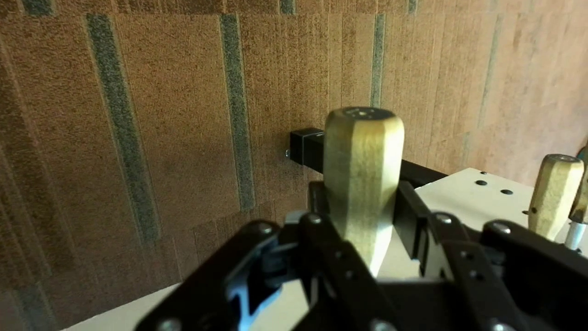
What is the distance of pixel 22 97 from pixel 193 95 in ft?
1.205

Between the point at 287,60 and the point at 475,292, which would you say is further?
the point at 287,60

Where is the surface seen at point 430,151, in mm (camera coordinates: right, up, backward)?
(685, 79, -1725)

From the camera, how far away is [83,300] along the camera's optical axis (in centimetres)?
91.2

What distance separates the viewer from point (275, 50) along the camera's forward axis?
40.86 inches

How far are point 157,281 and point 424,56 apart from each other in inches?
53.69

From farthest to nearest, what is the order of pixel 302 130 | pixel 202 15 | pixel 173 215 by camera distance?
pixel 302 130
pixel 173 215
pixel 202 15

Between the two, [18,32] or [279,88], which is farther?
[279,88]

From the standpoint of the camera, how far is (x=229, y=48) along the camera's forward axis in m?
0.947

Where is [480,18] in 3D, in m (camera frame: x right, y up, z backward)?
(0.888, 0.714, -1.630)

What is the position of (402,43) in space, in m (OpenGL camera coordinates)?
(0.426, 0.498, -1.365)

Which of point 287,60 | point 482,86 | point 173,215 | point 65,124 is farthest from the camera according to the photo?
point 482,86

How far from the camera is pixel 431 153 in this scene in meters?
1.736

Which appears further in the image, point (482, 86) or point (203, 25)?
point (482, 86)

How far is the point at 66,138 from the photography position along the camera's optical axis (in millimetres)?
783

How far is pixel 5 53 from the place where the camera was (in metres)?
0.680

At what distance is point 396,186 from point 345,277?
7.4 centimetres

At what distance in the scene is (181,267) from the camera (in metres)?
1.060

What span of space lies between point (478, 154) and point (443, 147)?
16.66 inches

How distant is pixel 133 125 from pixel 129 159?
90mm

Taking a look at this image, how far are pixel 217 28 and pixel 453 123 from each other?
1.362 m

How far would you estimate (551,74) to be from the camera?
232.7 cm

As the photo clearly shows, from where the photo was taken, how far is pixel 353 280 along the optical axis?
0.087 meters
